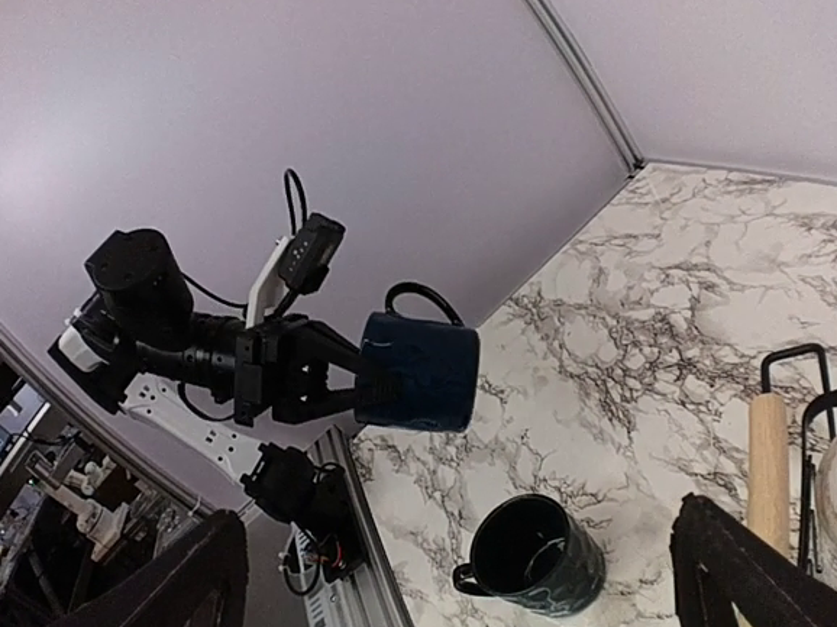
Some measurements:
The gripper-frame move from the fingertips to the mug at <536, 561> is three inches right, twelve inches down and seven inches forward.
